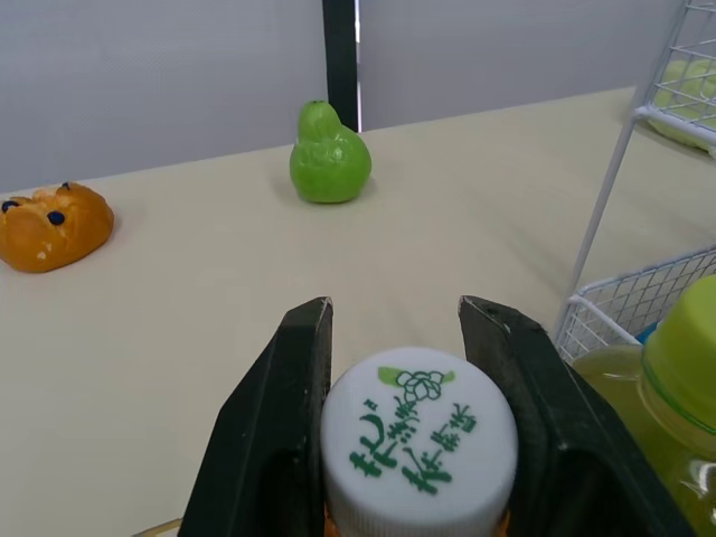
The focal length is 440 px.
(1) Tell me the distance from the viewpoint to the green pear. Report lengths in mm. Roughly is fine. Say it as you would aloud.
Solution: three hundred eighty-two millimetres
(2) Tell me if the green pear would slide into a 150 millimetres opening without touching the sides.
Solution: yes
